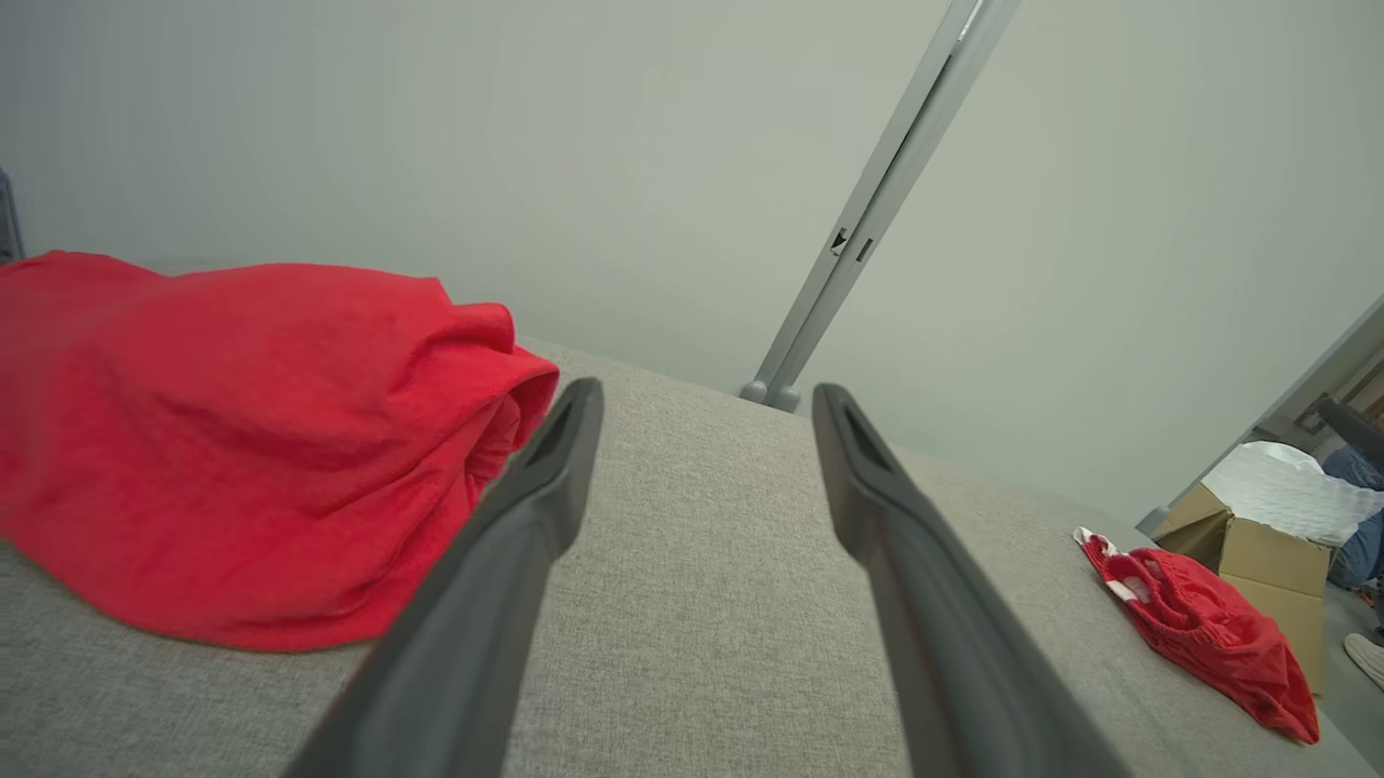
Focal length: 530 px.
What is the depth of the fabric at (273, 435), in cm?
20.2
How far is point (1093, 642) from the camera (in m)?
0.35
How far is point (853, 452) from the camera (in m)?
0.09
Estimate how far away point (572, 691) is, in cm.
20.1
